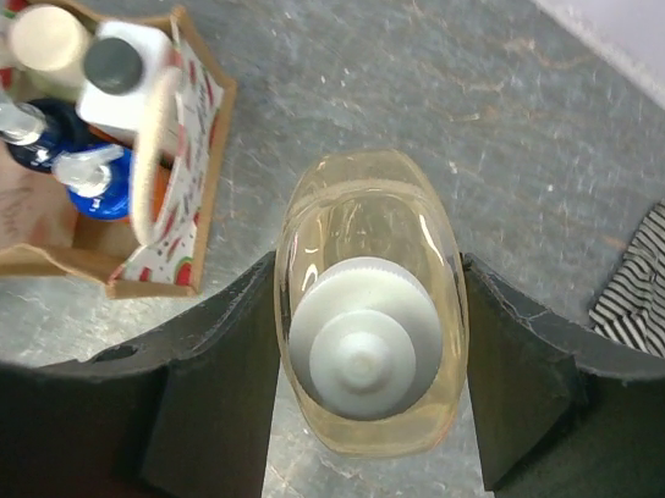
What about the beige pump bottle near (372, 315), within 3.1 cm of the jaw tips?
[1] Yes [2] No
2
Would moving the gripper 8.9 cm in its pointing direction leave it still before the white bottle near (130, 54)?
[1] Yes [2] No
1
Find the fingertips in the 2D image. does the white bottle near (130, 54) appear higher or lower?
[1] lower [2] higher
2
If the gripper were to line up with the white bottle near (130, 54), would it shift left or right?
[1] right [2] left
2
